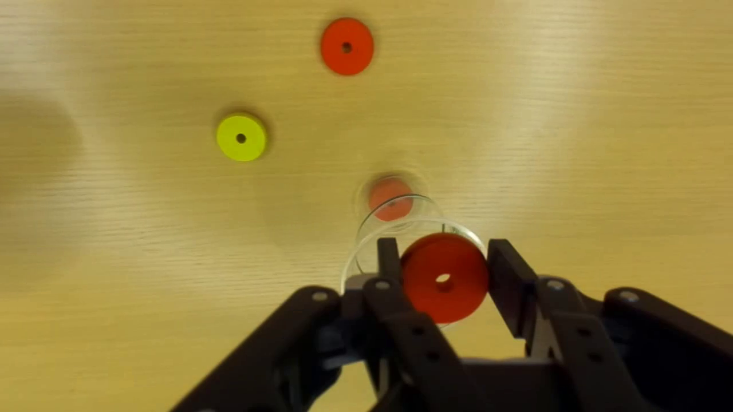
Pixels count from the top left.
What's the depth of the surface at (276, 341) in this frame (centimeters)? 9.9 cm from the camera.
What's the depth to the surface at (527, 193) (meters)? Roughly 0.369 m.
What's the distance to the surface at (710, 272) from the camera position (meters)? Maybe 0.434 m.
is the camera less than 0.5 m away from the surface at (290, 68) yes
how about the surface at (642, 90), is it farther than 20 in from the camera no
